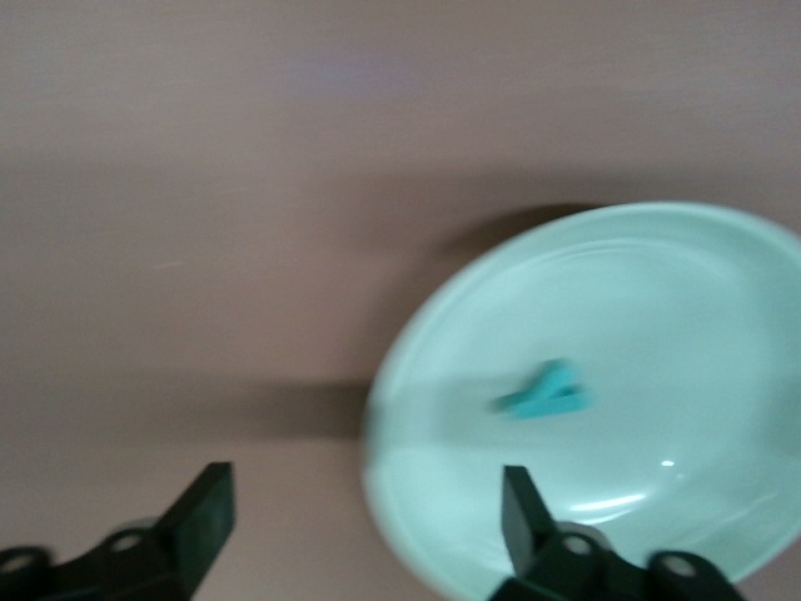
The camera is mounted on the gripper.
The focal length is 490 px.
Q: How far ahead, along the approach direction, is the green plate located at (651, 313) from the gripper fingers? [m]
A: About 0.040 metres
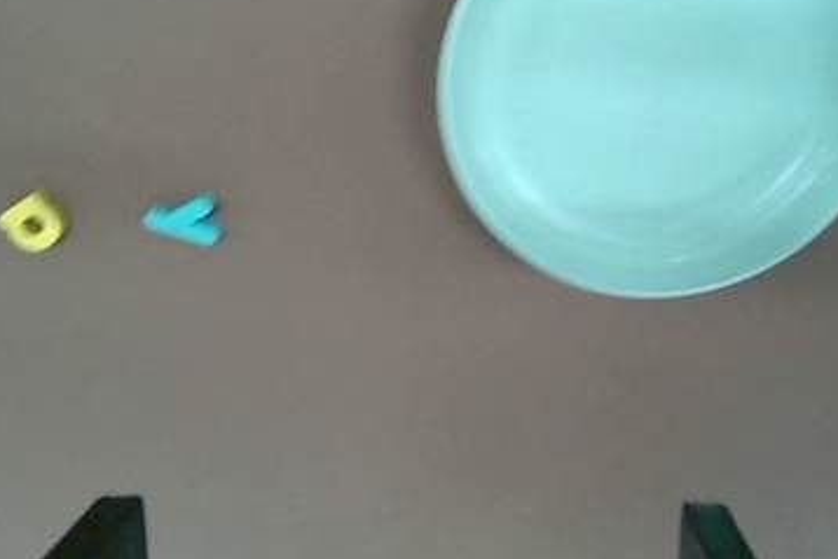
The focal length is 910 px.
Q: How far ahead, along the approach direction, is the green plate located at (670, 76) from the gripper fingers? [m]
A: About 0.258 metres
